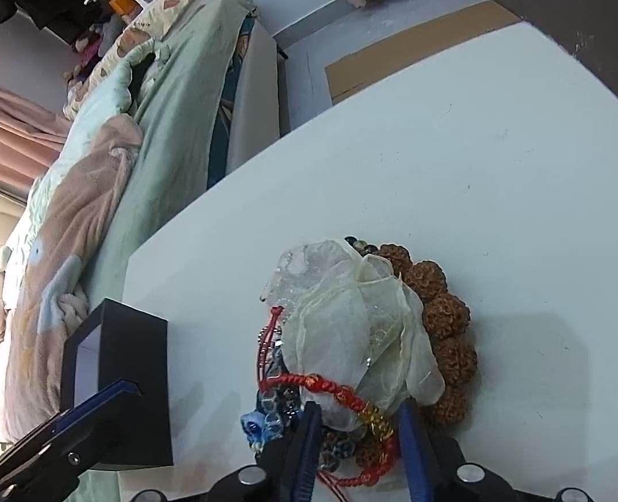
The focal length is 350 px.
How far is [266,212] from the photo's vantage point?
0.245m

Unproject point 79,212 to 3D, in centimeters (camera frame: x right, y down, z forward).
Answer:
(-39.8, -8.5, 51.5)

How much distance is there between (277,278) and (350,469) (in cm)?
10.6

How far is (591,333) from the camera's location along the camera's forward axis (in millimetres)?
98

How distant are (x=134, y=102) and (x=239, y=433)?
86.2 cm

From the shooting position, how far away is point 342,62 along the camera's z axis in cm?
118.0

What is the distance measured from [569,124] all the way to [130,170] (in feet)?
1.998

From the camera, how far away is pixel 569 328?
0.105 meters

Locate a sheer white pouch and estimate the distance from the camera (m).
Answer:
(358, 327), 0.119 m

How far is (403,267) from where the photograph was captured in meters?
0.142

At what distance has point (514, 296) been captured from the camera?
12.5cm

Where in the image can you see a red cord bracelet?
(352, 395)

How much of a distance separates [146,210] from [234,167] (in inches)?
10.54

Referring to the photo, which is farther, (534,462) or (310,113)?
(310,113)

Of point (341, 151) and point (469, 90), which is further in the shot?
point (341, 151)

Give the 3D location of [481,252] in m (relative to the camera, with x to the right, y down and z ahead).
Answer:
(0.075, -0.001, 0.142)

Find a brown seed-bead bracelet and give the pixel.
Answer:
(445,321)

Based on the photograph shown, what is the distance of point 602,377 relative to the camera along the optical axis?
0.089m

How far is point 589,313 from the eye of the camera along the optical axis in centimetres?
10.2

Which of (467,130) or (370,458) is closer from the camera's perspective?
(370,458)
